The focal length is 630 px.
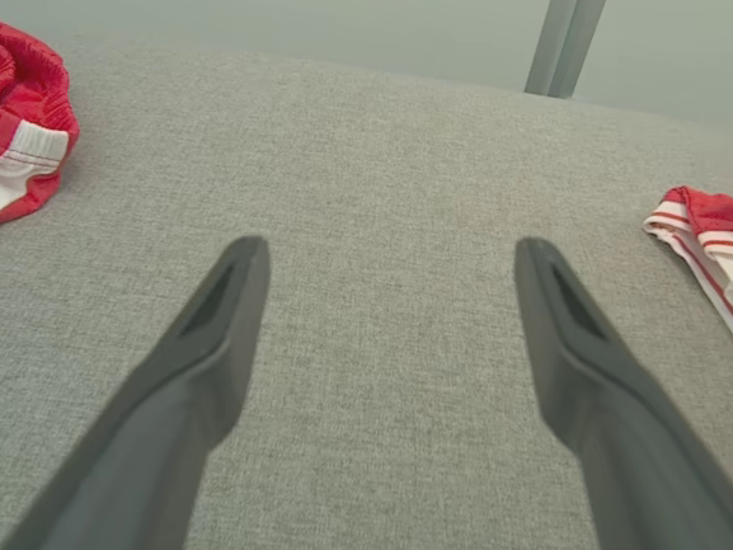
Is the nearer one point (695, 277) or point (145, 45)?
point (695, 277)

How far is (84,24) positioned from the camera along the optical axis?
76.2 cm

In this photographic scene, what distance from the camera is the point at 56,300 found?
24.4 centimetres

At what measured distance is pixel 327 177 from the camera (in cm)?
32.6

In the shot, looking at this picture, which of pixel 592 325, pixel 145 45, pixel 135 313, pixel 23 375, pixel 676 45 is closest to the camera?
pixel 592 325

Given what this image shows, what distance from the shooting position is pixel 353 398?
0.230 m

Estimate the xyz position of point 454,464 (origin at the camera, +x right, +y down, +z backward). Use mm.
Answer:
(30, 64, -216)

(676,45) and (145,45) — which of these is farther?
(676,45)

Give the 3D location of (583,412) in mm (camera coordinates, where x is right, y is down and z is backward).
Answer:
(28, 18, -82)

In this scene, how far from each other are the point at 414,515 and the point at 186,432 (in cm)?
14.6

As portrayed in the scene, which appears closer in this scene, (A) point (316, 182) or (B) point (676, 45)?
(A) point (316, 182)

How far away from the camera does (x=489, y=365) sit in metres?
0.246

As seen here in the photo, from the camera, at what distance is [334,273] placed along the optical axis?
0.273 metres

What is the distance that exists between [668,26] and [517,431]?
696 millimetres

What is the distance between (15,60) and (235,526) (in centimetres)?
27.2

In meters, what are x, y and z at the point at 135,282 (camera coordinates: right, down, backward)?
(-0.094, 0.003, -0.255)

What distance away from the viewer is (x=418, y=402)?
0.231m

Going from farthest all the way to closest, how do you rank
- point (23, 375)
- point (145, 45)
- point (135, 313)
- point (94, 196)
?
point (145, 45) → point (94, 196) → point (135, 313) → point (23, 375)

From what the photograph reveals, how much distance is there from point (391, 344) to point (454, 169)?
0.139 metres

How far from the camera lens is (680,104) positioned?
793 millimetres

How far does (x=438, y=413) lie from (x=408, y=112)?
237 mm

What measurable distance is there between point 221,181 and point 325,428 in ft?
0.489

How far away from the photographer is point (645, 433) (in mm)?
72
